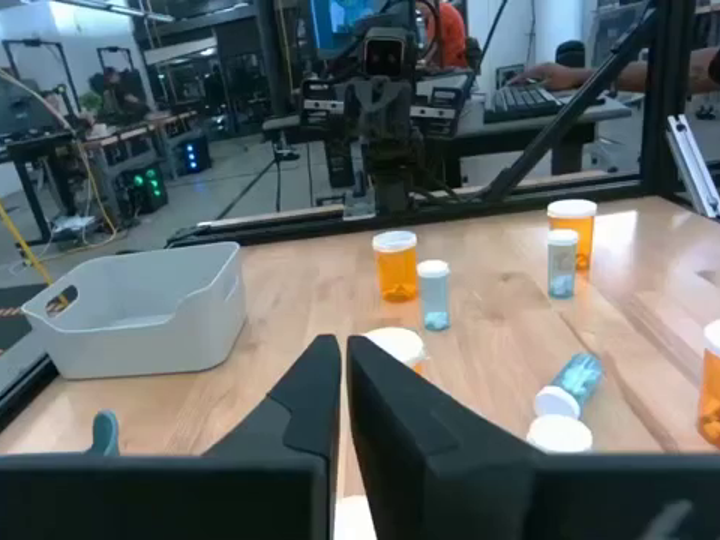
In this picture, the white cap near (560, 435) is left of the gripper or right?
right
What forward advance puts the fingertips level with the white cap near (560, 435) (meters)? Leave out the unit.
0.091
For alignment with the white cap near (560, 435), how much vertical motion in the tool frame does the gripper need (meters)? Leave out the unit. Count down as positive.
0.092
